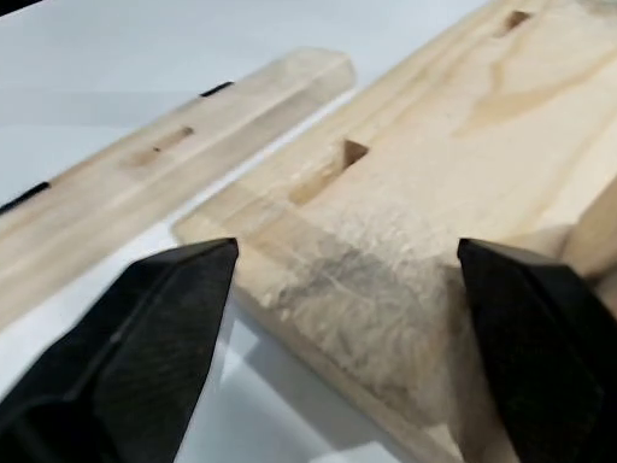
camera range to the slotted wooden bar near (151, 159):
0.156m
camera range to the spot at (585, 80):
0.147m
camera range to the spot at (433, 58):
0.187m
camera range to the spot at (175, 242):
0.134m
camera range to the spot at (244, 127):
0.167m
camera range to the spot at (453, 423):
0.073m
